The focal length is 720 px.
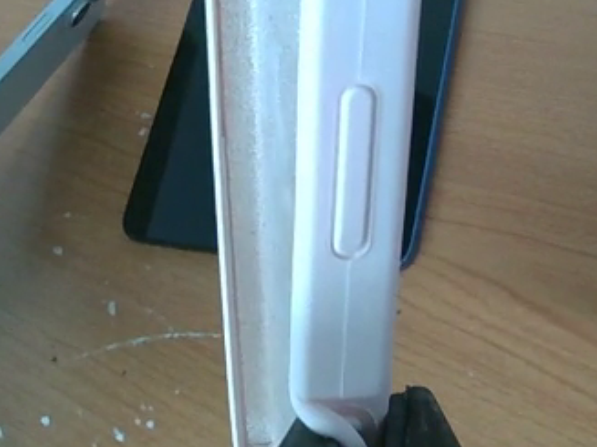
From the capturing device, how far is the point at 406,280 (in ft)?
0.919

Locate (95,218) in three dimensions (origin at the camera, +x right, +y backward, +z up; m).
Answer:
(-0.098, -0.359, 0.003)

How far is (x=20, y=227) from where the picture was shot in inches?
14.86

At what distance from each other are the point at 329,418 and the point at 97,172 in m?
0.310

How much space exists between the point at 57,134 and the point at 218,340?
0.158 metres

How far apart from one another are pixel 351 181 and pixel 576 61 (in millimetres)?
239

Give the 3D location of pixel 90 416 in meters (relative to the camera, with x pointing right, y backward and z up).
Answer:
(-0.089, -0.322, -0.083)

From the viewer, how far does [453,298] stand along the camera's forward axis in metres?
0.270

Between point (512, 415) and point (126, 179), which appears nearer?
point (512, 415)

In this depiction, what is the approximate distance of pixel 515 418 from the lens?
24.7 centimetres

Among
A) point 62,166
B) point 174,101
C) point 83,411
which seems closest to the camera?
point 83,411

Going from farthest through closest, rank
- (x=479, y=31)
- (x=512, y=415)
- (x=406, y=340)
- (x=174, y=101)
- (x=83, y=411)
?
(x=174, y=101) > (x=83, y=411) > (x=479, y=31) > (x=406, y=340) > (x=512, y=415)

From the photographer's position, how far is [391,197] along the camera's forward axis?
0.074 meters

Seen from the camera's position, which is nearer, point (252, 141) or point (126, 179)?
point (252, 141)

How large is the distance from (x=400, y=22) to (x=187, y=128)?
0.283 metres

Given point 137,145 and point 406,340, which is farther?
point 137,145

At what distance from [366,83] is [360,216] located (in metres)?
0.014

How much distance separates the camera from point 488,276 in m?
0.267

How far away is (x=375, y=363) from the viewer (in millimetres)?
80

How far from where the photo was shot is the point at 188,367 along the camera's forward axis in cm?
31.0

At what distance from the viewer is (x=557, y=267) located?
0.256 metres

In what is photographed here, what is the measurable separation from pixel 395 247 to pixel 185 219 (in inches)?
10.10

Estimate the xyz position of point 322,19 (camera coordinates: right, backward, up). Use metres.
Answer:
(0.002, -0.067, 0.020)
